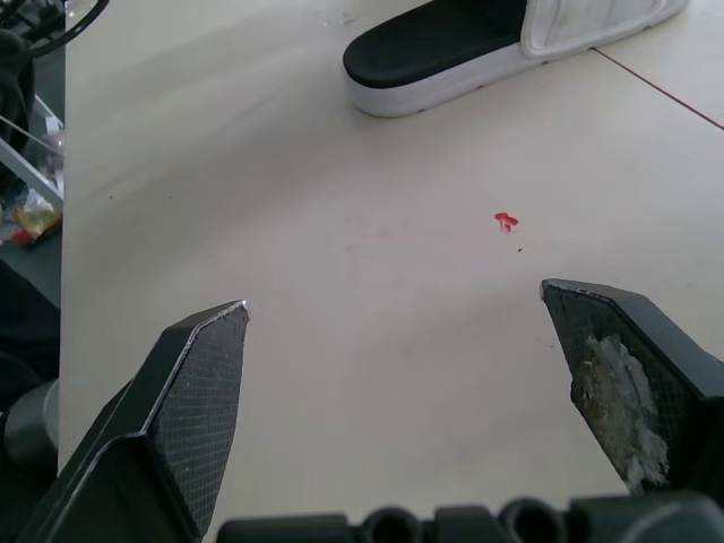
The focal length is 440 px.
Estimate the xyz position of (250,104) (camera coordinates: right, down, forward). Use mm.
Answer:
(-88, -129, 334)

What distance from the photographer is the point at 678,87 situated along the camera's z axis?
264mm

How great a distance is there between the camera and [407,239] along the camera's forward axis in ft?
0.78

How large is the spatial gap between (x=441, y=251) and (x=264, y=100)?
0.20 m

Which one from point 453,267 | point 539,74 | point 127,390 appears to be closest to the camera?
point 127,390

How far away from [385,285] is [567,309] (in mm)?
136

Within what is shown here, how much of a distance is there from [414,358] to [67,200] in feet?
0.93

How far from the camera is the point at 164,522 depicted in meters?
0.06

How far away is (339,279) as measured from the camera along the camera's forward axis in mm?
231

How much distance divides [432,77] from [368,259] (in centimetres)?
13.3

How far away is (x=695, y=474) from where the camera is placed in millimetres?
61

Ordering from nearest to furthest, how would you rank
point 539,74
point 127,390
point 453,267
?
point 127,390, point 453,267, point 539,74

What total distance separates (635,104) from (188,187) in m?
0.29

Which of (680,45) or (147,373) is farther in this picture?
(680,45)

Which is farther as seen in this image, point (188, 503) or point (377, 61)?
point (377, 61)

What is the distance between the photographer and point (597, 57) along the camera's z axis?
0.959 feet

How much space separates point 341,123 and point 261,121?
6.2 cm

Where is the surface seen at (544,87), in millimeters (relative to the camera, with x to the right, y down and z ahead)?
(117, -121, 285)

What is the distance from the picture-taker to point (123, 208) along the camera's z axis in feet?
0.98

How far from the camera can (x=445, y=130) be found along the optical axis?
283mm

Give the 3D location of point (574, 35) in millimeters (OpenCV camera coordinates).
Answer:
(137, -156, 286)

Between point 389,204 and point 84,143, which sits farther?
point 84,143

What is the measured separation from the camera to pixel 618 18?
28.7cm
